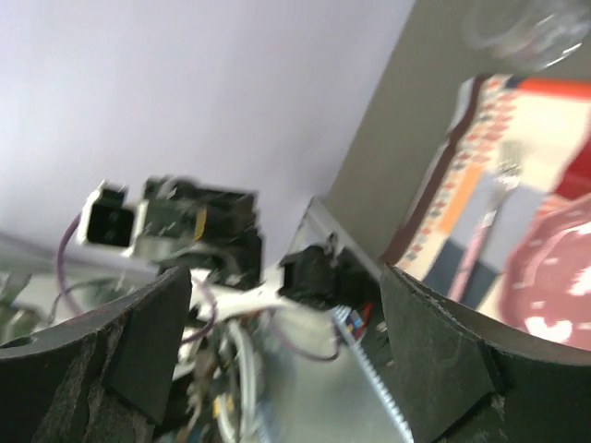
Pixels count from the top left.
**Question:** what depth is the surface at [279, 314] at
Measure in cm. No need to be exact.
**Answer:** 86cm

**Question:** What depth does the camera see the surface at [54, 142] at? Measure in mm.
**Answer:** 646mm

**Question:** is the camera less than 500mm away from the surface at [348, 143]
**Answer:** nope

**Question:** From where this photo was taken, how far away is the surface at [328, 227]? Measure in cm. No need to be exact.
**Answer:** 76cm

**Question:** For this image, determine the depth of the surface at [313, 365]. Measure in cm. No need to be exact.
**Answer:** 69cm

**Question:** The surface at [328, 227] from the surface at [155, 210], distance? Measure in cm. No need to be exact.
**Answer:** 49cm

